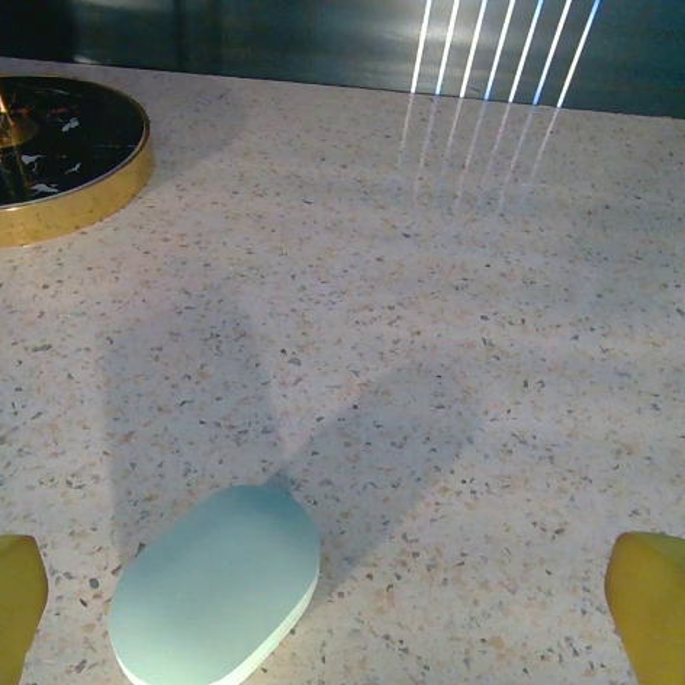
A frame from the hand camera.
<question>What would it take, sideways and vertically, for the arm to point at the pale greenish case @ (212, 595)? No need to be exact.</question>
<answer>Left: 3 cm and down: 4 cm.</answer>
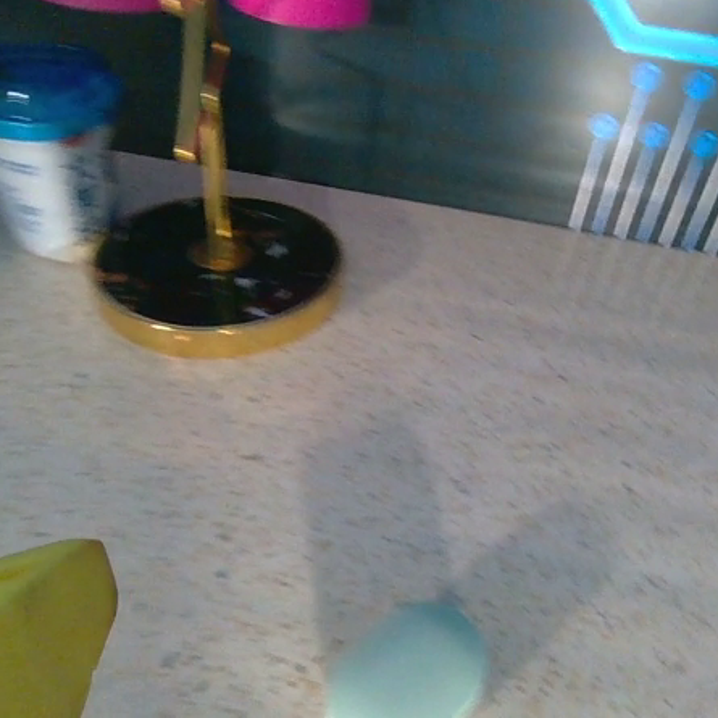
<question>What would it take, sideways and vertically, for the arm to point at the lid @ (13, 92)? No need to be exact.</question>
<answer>Left: 22 cm and up: 4 cm.</answer>
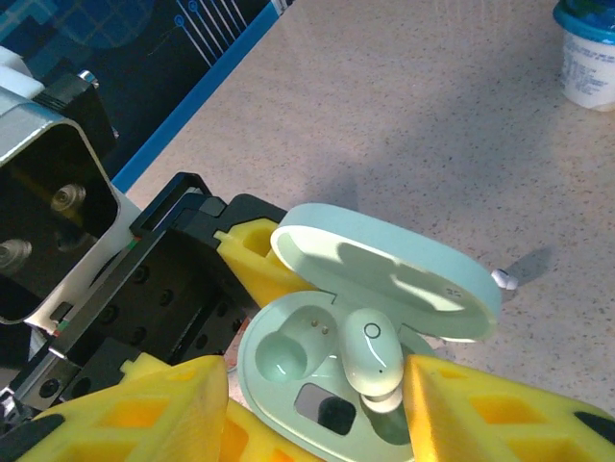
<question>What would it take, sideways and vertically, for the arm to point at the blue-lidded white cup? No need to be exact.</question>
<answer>Right: 23 cm and up: 10 cm.</answer>
